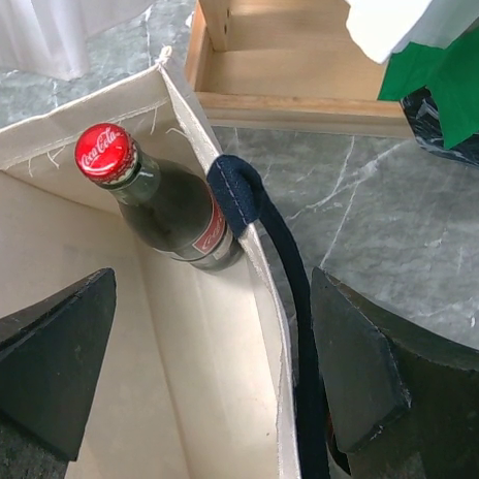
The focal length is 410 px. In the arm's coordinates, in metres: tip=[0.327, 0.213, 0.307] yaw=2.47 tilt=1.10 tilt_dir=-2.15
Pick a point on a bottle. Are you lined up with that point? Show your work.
Bottle: pixel (167, 204)
Where the gripper would land if it went straight down: (271, 304)
Error right in the picture ≈ -0.041 m
Error up in the picture ≈ 0.050 m
Picture right, in the arm's axes = (cos(yaw), sin(yaw)) = (cos(2.47), sin(2.47)) = (-0.783, 0.622)
Picture up, in the arm's axes = (-sin(yaw), cos(yaw)) = (-0.622, -0.783)
Move = error right · picture right + error up · picture up = -0.041 · (-0.783, 0.622) + 0.050 · (-0.622, -0.783) = (0.001, -0.065) m
Target = tip + move = (0.327, 0.213) + (0.001, -0.065) = (0.328, 0.148) m
Length of the move = √(0.001² + (-0.065)²) = 0.065 m
Lined up (within 0.02 m)? 0.065 ≥ 0.02, so no
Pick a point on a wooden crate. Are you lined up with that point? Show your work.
Wooden crate: pixel (275, 61)
Where the gripper would land if it went straight down: (271, 304)
Error right in the picture ≈ 0.011 m
Error up in the picture ≈ 0.283 m
Picture right, in the arm's axes = (cos(yaw), sin(yaw)) = (cos(2.47), sin(2.47)) = (-0.783, 0.622)
Picture up, in the arm's axes = (-sin(yaw), cos(yaw)) = (-0.622, -0.783)
Move = error right · picture right + error up · picture up = 0.011 · (-0.783, 0.622) + 0.283 · (-0.622, -0.783) = (-0.185, -0.215) m
Target = tip + move = (0.327, 0.213) + (-0.185, -0.215) = (0.142, -0.002) m
Length of the move = √((-0.185)² + (-0.215)²) = 0.284 m
Lined up (within 0.02 m)? 0.284 ≥ 0.02, so no
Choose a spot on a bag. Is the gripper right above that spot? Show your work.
Bag: pixel (192, 402)
Where the gripper would land if it went straight down: (271, 304)
Error right in the picture ≈ -0.085 m
Error up in the picture ≈ -0.100 m
Picture right, in the arm's axes = (cos(yaw), sin(yaw)) = (cos(2.47), sin(2.47)) = (-0.783, 0.622)
Picture up, in the arm's axes = (-sin(yaw), cos(yaw)) = (-0.622, -0.783)
Move = error right · picture right + error up · picture up = -0.085 · (-0.783, 0.622) + (-0.100) · (-0.622, -0.783) = (0.129, 0.025) m
Target = tip + move = (0.327, 0.213) + (0.129, 0.025) = (0.456, 0.238) m
Length of the move = √(0.129² + 0.025²) = 0.131 m
Lined up (within 0.02 m)? 0.131 ≥ 0.02, so no
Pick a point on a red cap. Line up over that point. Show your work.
Red cap: pixel (105, 153)
Where the gripper would land if it went straight down: (271, 304)
Error right in the picture ≈ -0.050 m
Error up in the picture ≈ 0.058 m
Picture right, in the arm's axes = (cos(yaw), sin(yaw)) = (cos(2.47), sin(2.47)) = (-0.783, 0.622)
Picture up, in the arm's axes = (-sin(yaw), cos(yaw)) = (-0.622, -0.783)
Move = error right · picture right + error up · picture up = -0.050 · (-0.783, 0.622) + 0.058 · (-0.622, -0.783) = (0.003, -0.077) m
Target = tip + move = (0.327, 0.213) + (0.003, -0.077) = (0.330, 0.136) m
Length of the move = √(0.003² + (-0.077)²) = 0.077 m
Lined up before the move (within 0.02 m)? 0.077 ≥ 0.02, so no
